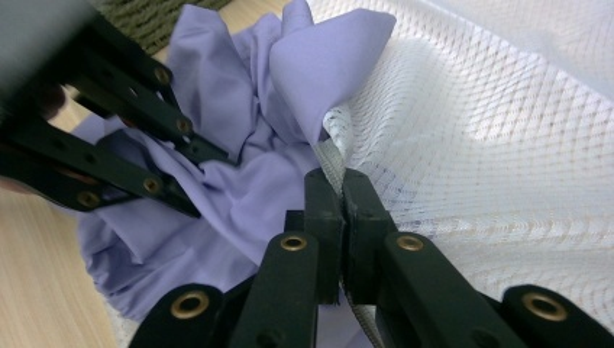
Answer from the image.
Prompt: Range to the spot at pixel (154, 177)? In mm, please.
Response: 163 mm.

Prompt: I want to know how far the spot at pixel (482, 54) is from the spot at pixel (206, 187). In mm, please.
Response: 206 mm.

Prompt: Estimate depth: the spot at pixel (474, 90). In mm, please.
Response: 217 mm.

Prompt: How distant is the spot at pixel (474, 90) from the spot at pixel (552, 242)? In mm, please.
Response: 108 mm.

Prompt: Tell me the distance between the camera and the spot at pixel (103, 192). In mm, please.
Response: 147 mm.

